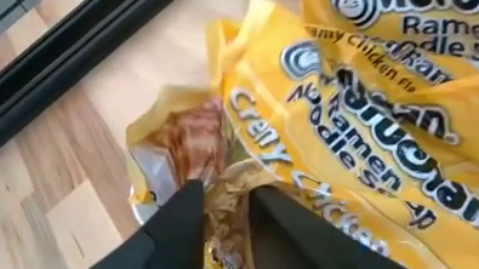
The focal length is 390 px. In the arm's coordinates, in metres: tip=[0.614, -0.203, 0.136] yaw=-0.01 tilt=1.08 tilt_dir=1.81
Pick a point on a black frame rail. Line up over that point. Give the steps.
Black frame rail: at (101, 0)
Where the gripper would land: (245, 218)
Gap right in the picture ≈ -0.152 m
Gap up in the picture ≈ 0.303 m
Picture right, in the arm's axes = (cos(yaw), sin(yaw)) = (cos(-0.01), sin(-0.01)) = (1.000, -0.010)
Picture up, in the arm's axes = (-sin(yaw), cos(yaw)) = (0.010, 1.000)
Move = gap right · picture right + gap up · picture up = -0.152 · (1.000, -0.010) + 0.303 · (0.010, 1.000) = (-0.149, 0.305) m
Goal = tip + move = (0.614, -0.203) + (-0.149, 0.305) = (0.465, 0.102) m
Distance to move = √((-0.149)² + 0.305²) = 0.339 m
Already lined up (within 0.02 m)? 0.339 ≥ 0.02, so no
